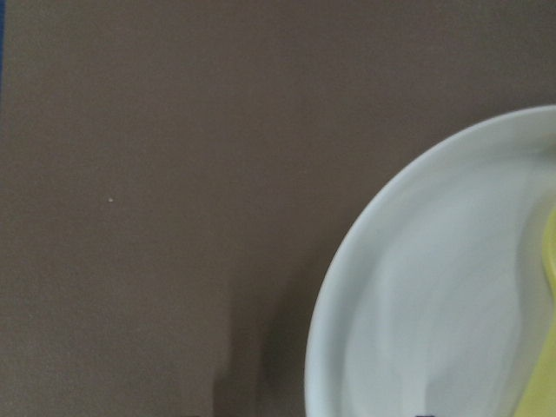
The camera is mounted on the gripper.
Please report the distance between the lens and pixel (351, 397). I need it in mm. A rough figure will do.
147 mm
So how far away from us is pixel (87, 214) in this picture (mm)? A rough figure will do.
153 mm
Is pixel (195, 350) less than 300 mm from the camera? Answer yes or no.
Yes
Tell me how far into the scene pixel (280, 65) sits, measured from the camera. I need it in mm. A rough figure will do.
155 mm
